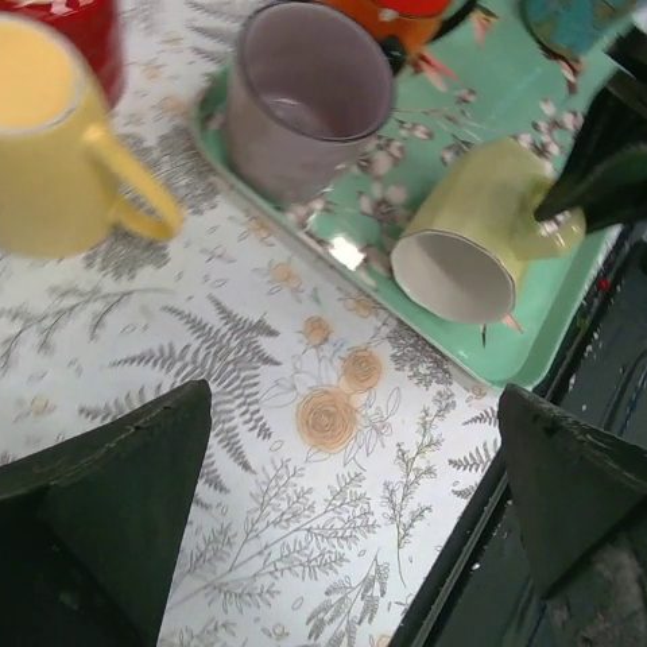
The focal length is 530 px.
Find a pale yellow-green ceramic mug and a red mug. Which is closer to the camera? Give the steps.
Pale yellow-green ceramic mug: at (461, 256), depth ≈ 32.3 cm
Red mug: at (84, 23), depth ≈ 25.4 cm
Comparison: 25.4 < 32.3
Closer to the camera: red mug
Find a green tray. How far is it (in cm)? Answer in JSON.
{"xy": [483, 84], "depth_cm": 44.9}
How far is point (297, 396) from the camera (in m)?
0.328
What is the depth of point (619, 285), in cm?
46.3
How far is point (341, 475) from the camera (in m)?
0.326
